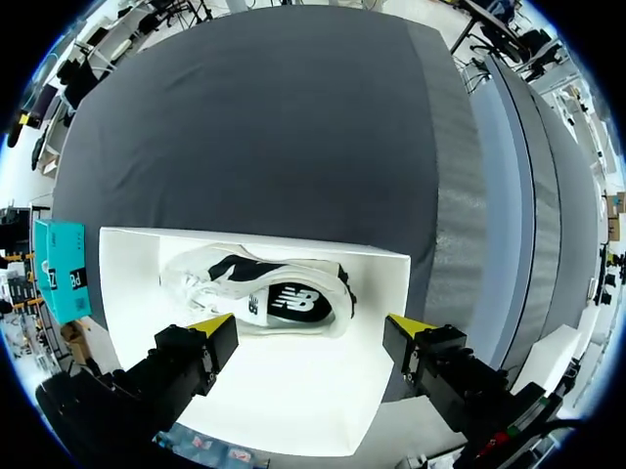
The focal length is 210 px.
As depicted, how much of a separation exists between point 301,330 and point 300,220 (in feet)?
0.507

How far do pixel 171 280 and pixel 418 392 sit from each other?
12.18 inches

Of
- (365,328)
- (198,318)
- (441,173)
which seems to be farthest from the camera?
(441,173)

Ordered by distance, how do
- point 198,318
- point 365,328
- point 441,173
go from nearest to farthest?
point 198,318
point 365,328
point 441,173

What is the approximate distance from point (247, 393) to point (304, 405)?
4.40 inches

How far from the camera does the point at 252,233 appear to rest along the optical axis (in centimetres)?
30.3

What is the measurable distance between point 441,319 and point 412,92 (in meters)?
0.432

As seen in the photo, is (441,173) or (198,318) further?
(441,173)

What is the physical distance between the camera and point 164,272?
10.17 inches

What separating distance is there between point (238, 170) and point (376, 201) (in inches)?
8.68

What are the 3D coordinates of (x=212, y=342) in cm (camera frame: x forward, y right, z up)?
(7.5, -4.3, -4.5)

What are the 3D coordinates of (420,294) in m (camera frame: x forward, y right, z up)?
(0.299, 0.179, -0.090)

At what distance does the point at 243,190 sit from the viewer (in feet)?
0.993

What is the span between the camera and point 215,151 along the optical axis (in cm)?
30.3

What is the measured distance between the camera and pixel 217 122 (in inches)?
11.86

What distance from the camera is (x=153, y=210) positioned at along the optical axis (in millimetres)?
310

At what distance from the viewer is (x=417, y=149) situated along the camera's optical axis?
0.956 ft

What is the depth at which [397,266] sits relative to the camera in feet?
0.585

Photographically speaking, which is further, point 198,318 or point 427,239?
point 427,239

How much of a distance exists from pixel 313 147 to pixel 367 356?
31.6 cm

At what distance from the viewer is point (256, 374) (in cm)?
30.6

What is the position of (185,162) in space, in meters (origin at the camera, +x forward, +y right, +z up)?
(0.305, -0.228, 0.140)

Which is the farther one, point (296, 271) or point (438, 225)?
point (438, 225)
